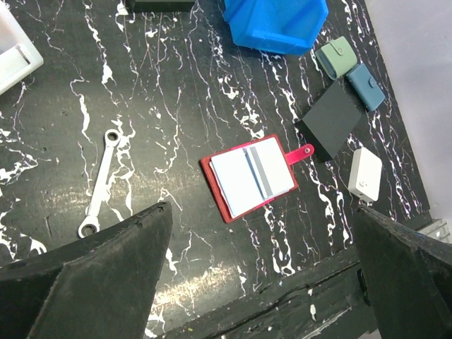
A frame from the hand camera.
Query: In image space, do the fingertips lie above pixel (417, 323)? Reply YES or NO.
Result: YES.
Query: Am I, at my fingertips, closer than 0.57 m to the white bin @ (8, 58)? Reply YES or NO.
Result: YES
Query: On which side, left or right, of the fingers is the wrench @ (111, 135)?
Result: Looks like left.
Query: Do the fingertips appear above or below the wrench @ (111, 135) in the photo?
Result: The fingertips appear below the wrench @ (111, 135) in the photo.
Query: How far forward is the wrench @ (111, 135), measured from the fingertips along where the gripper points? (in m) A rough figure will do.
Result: That'd be 0.21 m.
